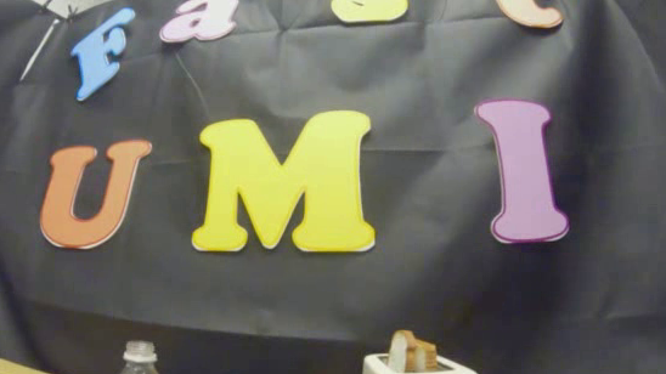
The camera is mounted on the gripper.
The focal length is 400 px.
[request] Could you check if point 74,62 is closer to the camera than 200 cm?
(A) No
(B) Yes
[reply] B
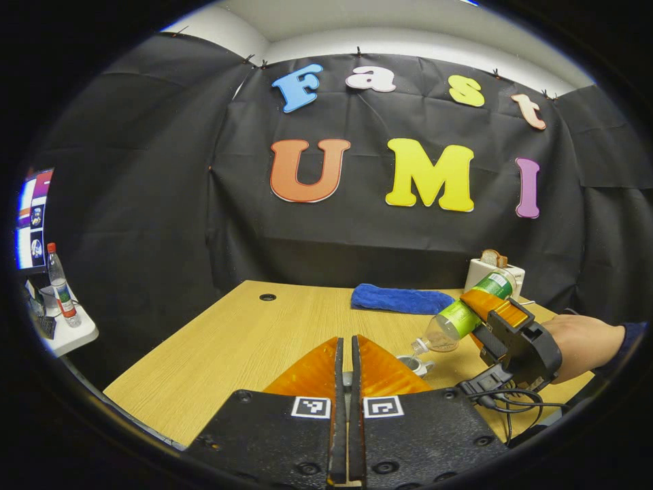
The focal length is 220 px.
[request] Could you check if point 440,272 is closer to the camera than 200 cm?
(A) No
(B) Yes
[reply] B
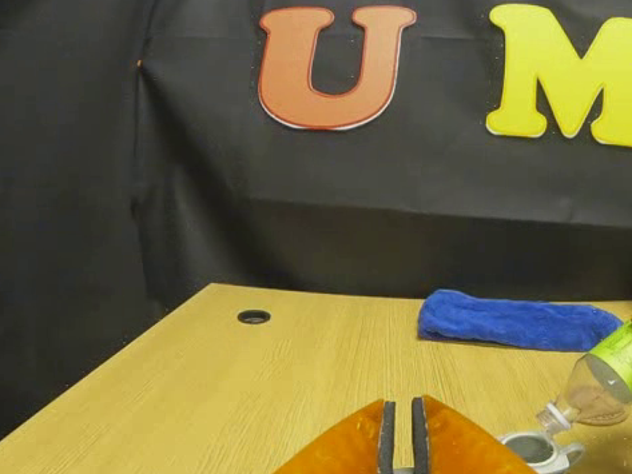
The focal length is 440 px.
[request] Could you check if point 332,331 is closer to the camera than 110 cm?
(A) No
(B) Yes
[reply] B
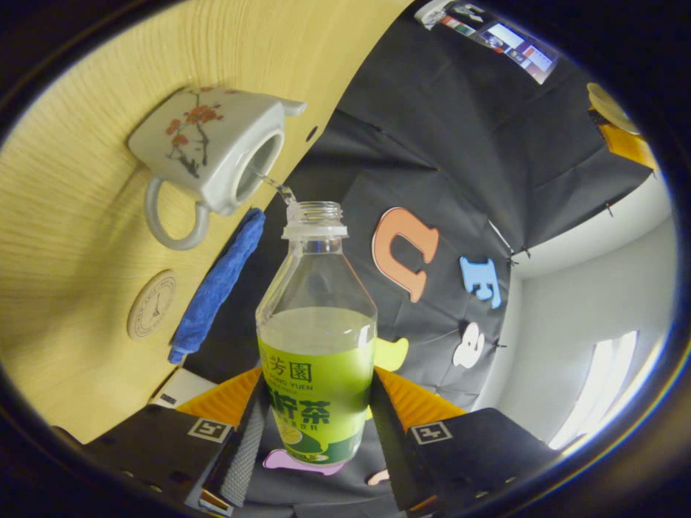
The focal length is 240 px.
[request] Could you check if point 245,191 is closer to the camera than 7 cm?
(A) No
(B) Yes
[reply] A
